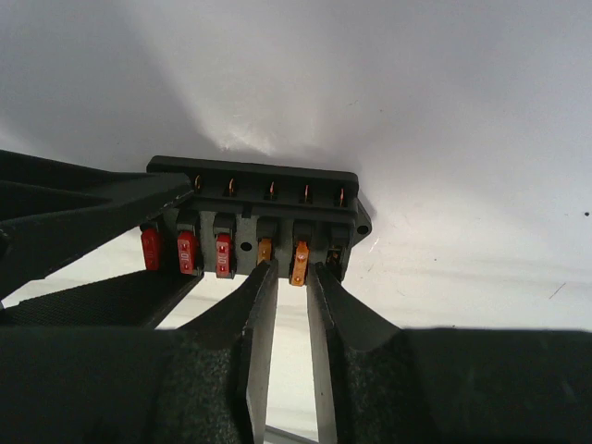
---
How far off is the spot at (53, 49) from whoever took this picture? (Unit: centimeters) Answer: 13.7
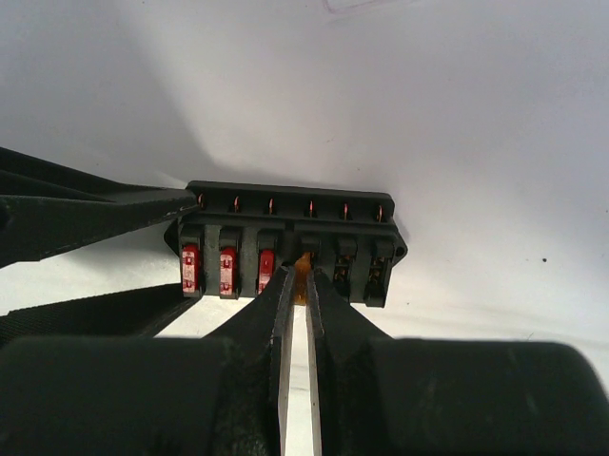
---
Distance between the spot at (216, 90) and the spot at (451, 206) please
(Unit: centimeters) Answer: 11.8
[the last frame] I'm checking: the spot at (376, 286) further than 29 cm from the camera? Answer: No
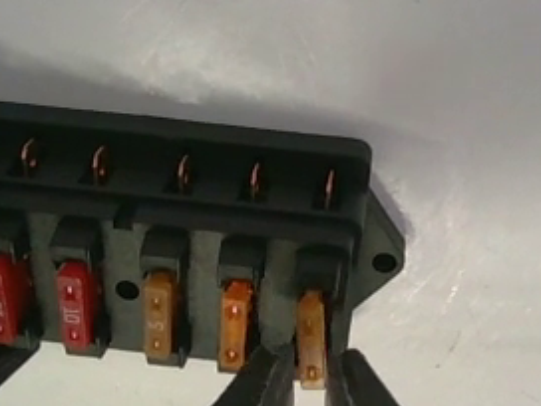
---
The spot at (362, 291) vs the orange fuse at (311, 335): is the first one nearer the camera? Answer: No
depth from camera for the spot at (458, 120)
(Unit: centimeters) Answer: 16.3
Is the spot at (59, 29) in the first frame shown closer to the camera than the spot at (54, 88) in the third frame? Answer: Yes
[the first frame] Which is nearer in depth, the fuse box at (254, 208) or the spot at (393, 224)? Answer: fuse box at (254, 208)
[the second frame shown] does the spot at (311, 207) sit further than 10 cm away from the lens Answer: Yes
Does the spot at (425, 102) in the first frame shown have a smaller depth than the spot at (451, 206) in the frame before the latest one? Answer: Yes
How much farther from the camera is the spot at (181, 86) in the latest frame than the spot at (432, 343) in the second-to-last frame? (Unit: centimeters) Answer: 13.6
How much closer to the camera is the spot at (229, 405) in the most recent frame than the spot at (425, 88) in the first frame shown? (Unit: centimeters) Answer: 3.1
